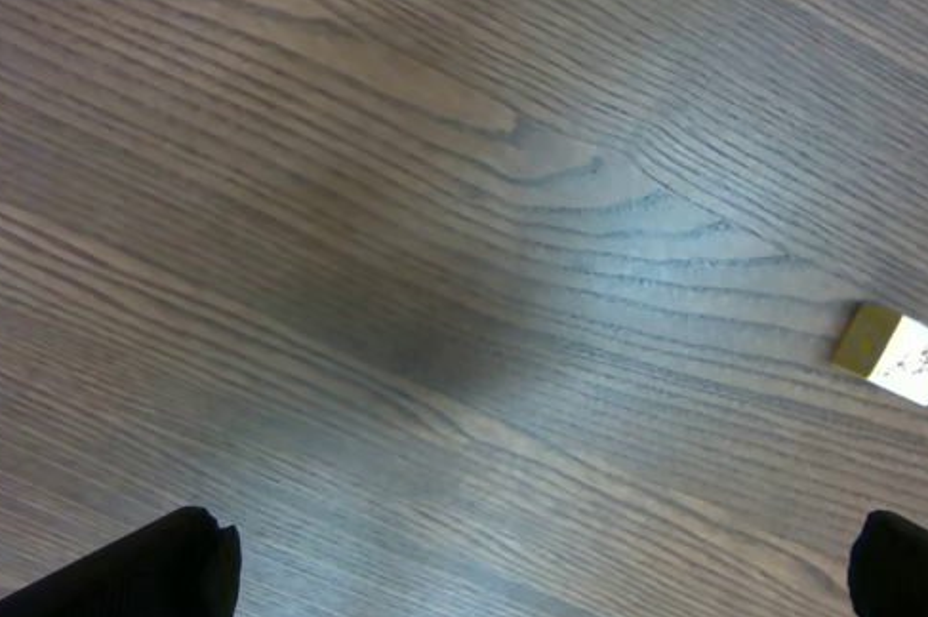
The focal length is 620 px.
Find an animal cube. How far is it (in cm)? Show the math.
Location: (894, 351)
Edges: (882, 385), (912, 321)
Apparent span = sqrt((912 - 882)^2 + (385 - 321)^2) = 71 px
Real span ≈ 2.8 cm
Depth = focal length * real span / apparent span = 620 * 2.8 / 71 = 24.5 cm
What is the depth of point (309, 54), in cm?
24.6
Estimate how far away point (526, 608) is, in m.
0.297
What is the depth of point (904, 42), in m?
0.258
